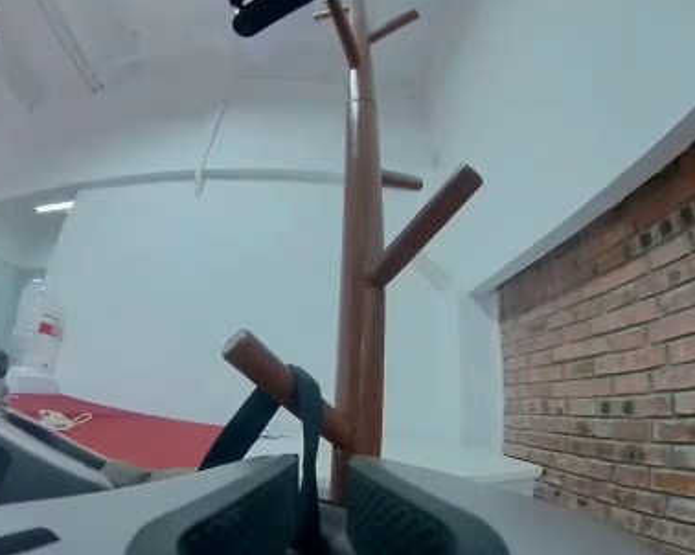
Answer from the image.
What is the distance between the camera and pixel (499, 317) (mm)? about 1211 millimetres
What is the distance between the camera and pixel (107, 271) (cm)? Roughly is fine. about 128 centimetres
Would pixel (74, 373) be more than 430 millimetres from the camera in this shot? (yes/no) yes
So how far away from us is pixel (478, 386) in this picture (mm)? about 1093 millimetres
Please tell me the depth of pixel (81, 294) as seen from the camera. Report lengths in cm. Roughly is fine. about 122 centimetres
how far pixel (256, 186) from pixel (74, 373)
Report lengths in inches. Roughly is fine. about 58 inches
